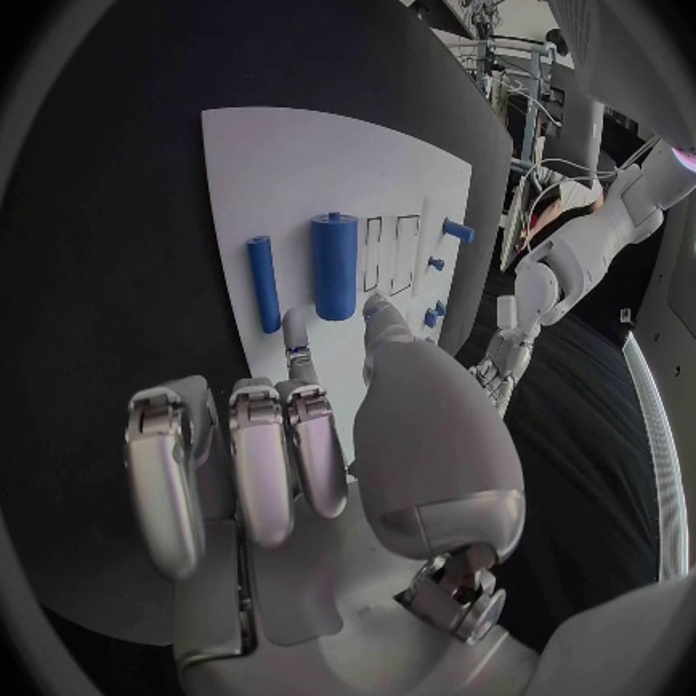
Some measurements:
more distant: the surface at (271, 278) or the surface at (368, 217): The surface at (368, 217).
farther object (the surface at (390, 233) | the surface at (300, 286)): The surface at (390, 233).
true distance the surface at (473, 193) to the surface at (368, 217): 31.0 centimetres.
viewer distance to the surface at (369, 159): 16.2 centimetres.
